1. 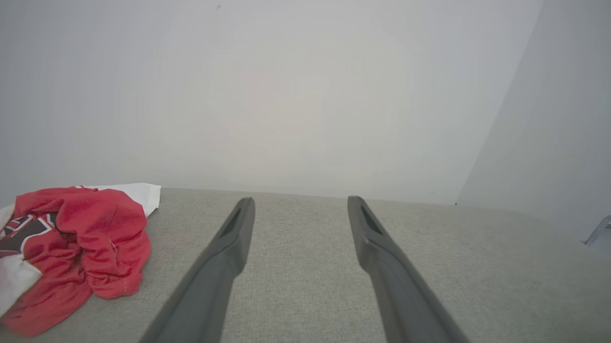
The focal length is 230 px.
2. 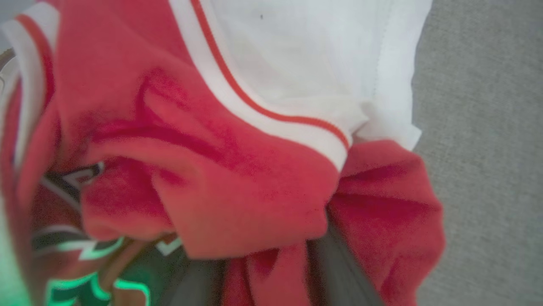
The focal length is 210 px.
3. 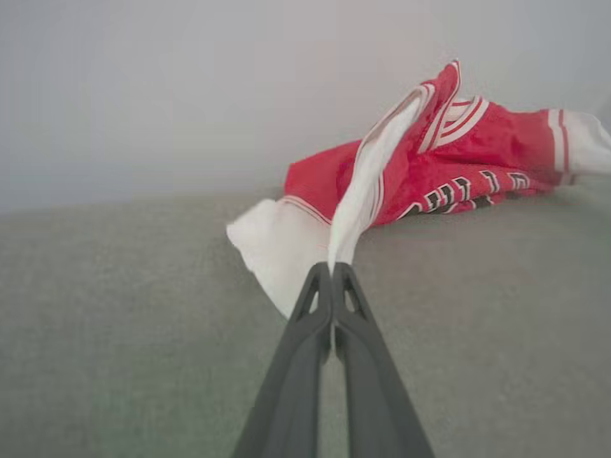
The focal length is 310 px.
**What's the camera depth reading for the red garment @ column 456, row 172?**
11.3 inches.

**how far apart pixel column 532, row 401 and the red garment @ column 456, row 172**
7.8 inches.

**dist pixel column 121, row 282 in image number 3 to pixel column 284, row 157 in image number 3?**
10.2 inches.

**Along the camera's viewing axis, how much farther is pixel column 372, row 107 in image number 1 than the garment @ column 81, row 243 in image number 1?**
15.2 inches.

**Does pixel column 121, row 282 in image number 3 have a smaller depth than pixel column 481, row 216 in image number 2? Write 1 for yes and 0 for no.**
0

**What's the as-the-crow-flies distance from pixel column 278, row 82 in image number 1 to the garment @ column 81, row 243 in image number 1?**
18.3 inches.

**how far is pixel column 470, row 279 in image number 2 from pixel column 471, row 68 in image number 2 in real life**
3.7 inches.

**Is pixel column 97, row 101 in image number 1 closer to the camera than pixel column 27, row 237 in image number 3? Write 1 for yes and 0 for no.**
0

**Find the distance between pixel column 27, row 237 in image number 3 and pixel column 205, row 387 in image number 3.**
6.7 inches.

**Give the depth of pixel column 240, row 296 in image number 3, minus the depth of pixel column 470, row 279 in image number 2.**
4.7 inches.

